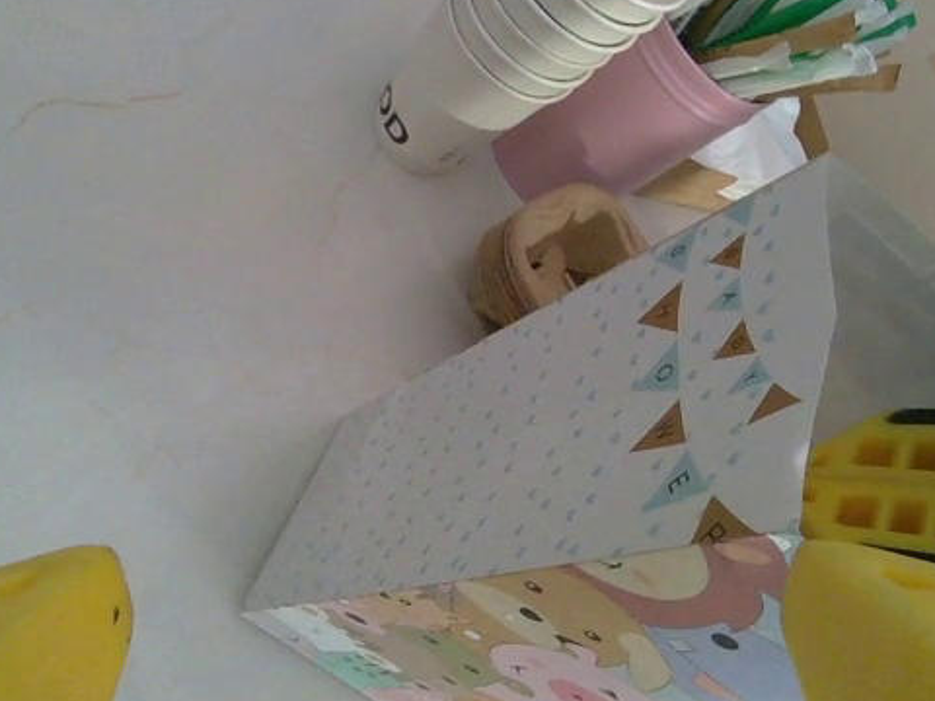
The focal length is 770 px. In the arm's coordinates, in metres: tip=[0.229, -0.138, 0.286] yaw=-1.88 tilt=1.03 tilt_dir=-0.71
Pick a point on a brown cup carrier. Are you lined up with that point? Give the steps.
Brown cup carrier: at (569, 234)
Going straight down, the gripper lands at: (83, 647)
Error right in the picture ≈ 0.226 m
Error up in the picture ≈ 0.230 m
Picture right, in the arm's axes = (cos(yaw), sin(yaw)) = (cos(-1.88), sin(-1.88)) = (-0.304, -0.953)
Picture up, in the arm's axes = (-sin(yaw), cos(yaw)) = (0.953, -0.304)
Move = error right * picture right + error up * picture up = 0.226 * (-0.304, -0.953) + 0.230 * (0.953, -0.304) = (0.150, -0.285) m
Target = tip + move = (0.229, -0.138) + (0.150, -0.285) = (0.379, -0.423) m
Length of the move = sqrt(0.150^2 + (-0.285)^2) = 0.322 m
Lined up (within 0.02 m)? 0.322 >= 0.02, so no
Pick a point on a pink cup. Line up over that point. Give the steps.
Pink cup: at (647, 108)
Going straight down, the gripper lands at: (83, 647)
Error right in the picture ≈ 0.228 m
Error up in the picture ≈ 0.278 m
Picture right, in the arm's axes = (cos(yaw), sin(yaw)) = (cos(-1.88), sin(-1.88)) = (-0.304, -0.953)
Picture up, in the arm's axes = (-sin(yaw), cos(yaw)) = (0.953, -0.304)
Move = error right * picture right + error up * picture up = 0.228 * (-0.304, -0.953) + 0.278 * (0.953, -0.304) = (0.196, -0.302) m
Target = tip + move = (0.229, -0.138) + (0.196, -0.302) = (0.425, -0.440) m
Length of the move = sqrt(0.196^2 + (-0.302)^2) = 0.360 m
Lined up to begin with (within 0.02 m)? 0.360 >= 0.02, so no
